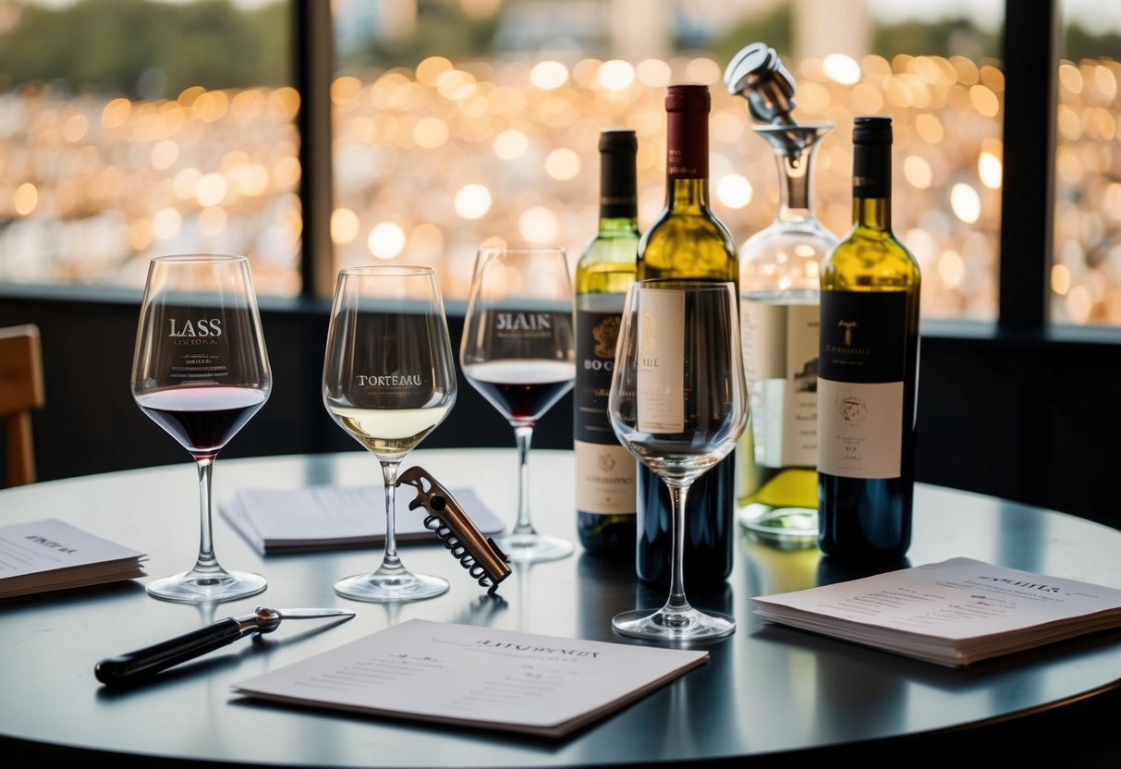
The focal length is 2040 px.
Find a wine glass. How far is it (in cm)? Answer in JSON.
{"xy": [678, 414], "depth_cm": 111.2}
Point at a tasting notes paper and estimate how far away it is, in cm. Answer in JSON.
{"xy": [477, 677], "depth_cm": 105.7}
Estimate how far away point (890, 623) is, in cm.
113.0
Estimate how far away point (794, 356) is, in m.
1.371
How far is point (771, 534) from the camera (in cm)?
141.0
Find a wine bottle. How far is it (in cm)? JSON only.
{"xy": [689, 258], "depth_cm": 127.7}
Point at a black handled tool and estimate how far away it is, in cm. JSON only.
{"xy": [201, 642], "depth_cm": 110.2}
